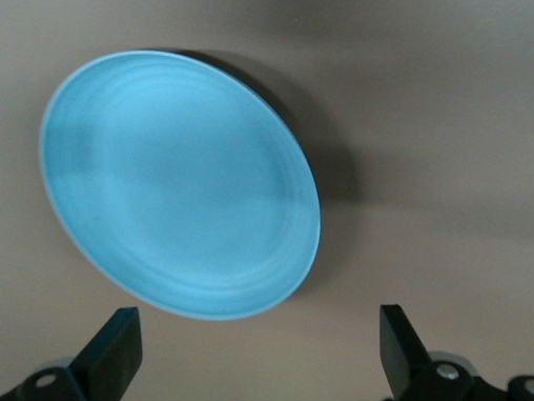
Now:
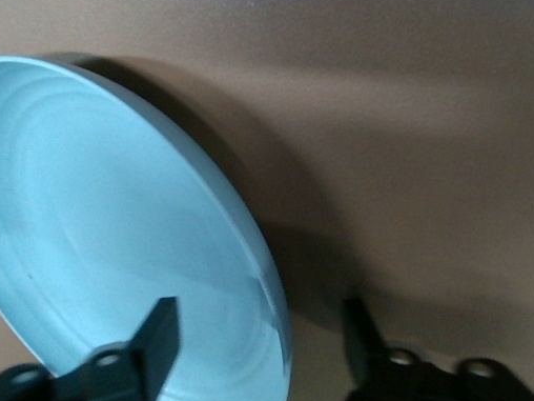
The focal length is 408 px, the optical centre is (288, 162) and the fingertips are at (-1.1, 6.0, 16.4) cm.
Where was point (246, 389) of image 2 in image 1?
[283, 262]
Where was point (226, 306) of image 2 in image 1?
[264, 211]
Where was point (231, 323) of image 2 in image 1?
[268, 222]
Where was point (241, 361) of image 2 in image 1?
[275, 245]
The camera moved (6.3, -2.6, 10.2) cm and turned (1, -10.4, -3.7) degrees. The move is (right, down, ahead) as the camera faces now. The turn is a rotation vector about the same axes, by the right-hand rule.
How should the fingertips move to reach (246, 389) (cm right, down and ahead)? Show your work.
In image 1: (283, 262)
Lens distortion: small
With the camera's turn undone = (283, 262) rotated by (-1, 10.4, 3.7) degrees = (351, 273)
Shift in y = 273 - 389 = -116 px
Pixels from centre = 273 - 162 = 111 px
Depth = (focal length * move down - pixels from centre * move ahead) / shift = (408 * (-2.6) - 111 * 10.2) / (-116) = (-1060.8 - 1132.2) / (-116) = -2193 / (-116) = 18.9 cm
Right of the camera = (x - centre x) * depth / focal length = (246 - 288) * 18.9 / 408 = -1.9 cm
Down from the camera = (y - centre y) * depth / focal length = (389 - 162) * 18.9 / 408 = 10.5 cm
From the fingertips = (right, down, depth) - fingertips = (-1.9, 10.5, 18.9) - (-1.1, 6.0, 16.4) = (-0.8, 4.5, 2.5) cm
Is that point where the fingertips would close? no
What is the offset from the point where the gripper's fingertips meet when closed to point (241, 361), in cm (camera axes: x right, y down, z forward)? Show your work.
In image 1: (275, 245)
Lens distortion: small
With the camera's turn undone = (275, 245) rotated by (-1, 10.4, 3.7) degrees = (344, 255)
Shift in y = 255 - 361 = -106 px
Pixels from centre = 255 - 162 = 93 px
Depth = (focal length * move down - pixels from centre * move ahead) / shift = (408 * (-2.6) - 93 * 10.2) / (-106) = (-1060.8 - 948.6) / (-106) = -2009.4 / (-106) = 19.0 cm
Right of the camera = (x - centre x) * depth / focal length = (241 - 288) * 19.0 / 408 = -2.2 cm
Down from the camera = (y - centre y) * depth / focal length = (361 - 162) * 19.0 / 408 = 9.3 cm
From the fingertips = (right, down, depth) - fingertips = (-2.2, 9.3, 19.0) - (-1.1, 6.0, 16.4) = (-1.1, 3.3, 2.6) cm
Is that point where the fingertips would close? no
